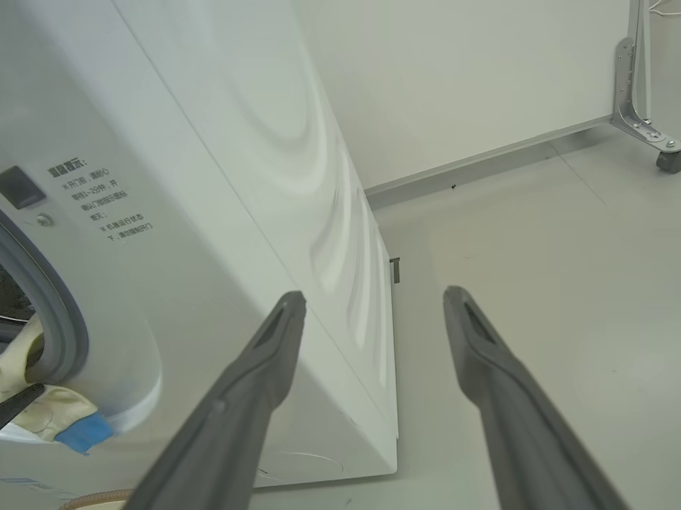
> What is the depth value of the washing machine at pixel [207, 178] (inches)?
Somewhere near 8.3 in.
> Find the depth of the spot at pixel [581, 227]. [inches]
Looks like 23.2 in.
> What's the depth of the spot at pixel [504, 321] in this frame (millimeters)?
Somewhere near 522 mm.
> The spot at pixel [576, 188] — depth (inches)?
It's 26.0 in away.
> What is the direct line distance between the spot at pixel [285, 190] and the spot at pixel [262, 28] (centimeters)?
Best guess: 17.4 cm.
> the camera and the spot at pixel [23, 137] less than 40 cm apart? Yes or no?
yes
